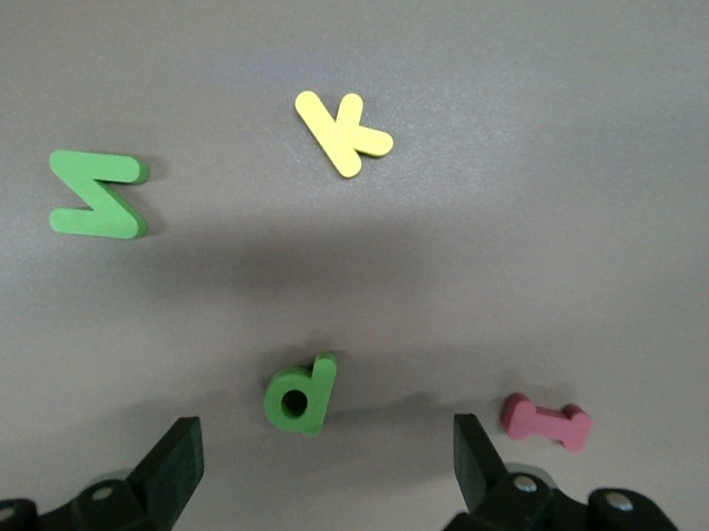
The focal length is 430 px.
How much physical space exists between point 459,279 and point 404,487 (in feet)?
0.294

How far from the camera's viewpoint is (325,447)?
17.3cm

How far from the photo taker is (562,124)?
0.515 feet

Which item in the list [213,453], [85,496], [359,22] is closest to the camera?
[85,496]

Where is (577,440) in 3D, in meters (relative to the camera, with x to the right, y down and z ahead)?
(0.088, 0.069, 0.169)

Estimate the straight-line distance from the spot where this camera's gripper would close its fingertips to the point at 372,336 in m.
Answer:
0.037

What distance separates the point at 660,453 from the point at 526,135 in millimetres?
143

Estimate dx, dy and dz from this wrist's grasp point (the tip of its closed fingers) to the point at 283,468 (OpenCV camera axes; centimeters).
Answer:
(-1.9, 2.2, 1.0)

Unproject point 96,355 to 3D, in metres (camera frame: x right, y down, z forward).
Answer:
(-0.101, 0.034, 0.165)

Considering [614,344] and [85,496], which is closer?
[85,496]

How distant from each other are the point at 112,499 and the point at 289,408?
2.95 inches

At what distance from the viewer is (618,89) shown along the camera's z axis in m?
0.156

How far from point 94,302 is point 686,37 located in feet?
0.785

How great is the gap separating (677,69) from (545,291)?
0.307 ft

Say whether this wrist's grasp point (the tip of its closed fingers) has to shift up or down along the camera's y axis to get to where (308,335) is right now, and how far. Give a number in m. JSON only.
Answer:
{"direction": "up", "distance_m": 0.033}

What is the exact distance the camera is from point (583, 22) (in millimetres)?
152

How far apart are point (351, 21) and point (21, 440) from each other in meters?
0.205

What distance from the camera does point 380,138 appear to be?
150 millimetres

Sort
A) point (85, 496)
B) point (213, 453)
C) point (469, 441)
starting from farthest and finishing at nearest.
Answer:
1. point (213, 453)
2. point (469, 441)
3. point (85, 496)

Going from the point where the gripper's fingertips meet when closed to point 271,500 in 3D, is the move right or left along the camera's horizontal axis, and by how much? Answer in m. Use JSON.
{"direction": "left", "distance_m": 0.024}

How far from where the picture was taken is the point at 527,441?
0.575 feet

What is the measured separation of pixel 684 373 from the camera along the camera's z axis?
0.566 feet

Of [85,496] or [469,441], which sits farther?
[469,441]

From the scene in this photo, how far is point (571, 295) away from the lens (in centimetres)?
16.7

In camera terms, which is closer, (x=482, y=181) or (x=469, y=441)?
(x=469, y=441)

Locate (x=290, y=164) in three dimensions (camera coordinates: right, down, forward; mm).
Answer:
(-24, -38, 157)

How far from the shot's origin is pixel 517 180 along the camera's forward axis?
0.524ft
